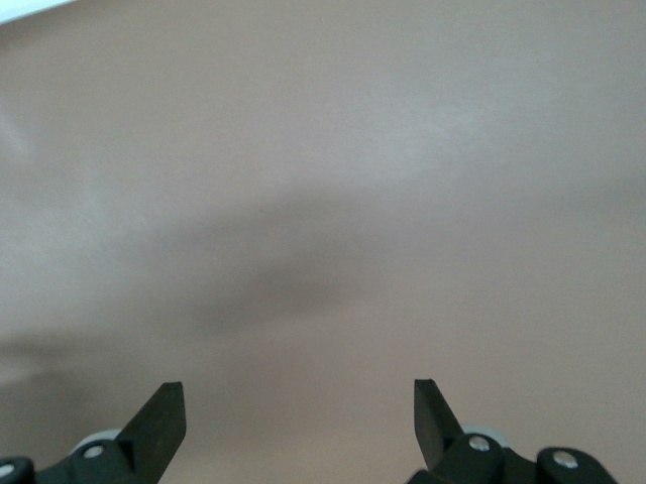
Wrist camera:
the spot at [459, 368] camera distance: 19.5 in
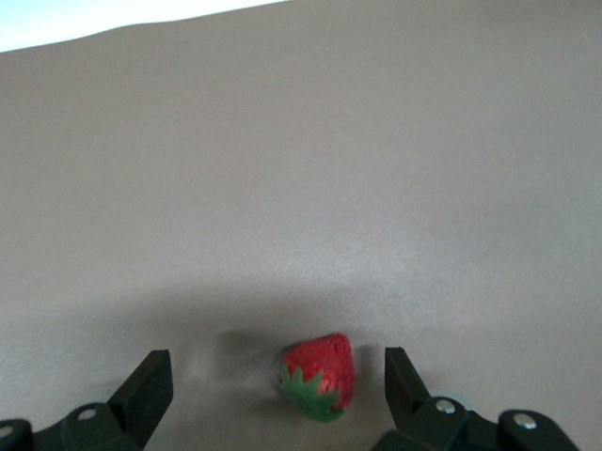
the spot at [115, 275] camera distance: 6.9 in
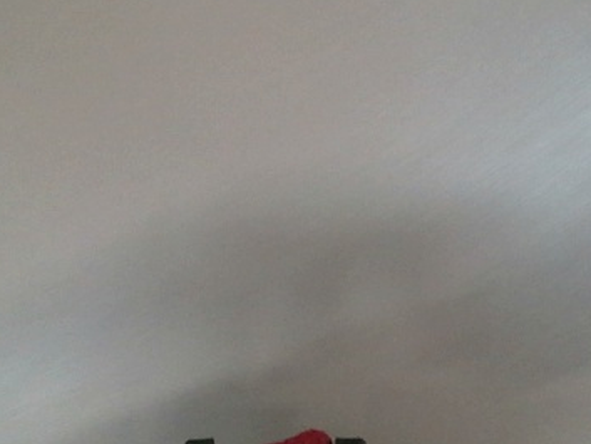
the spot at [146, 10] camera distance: 9.5 in
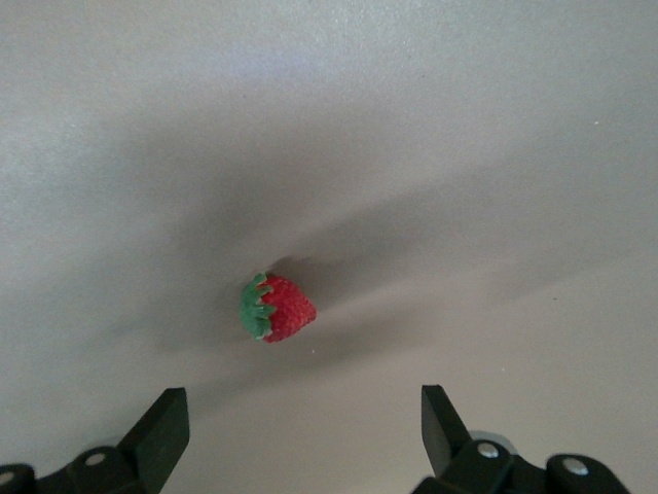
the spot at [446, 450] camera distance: 4.5 in
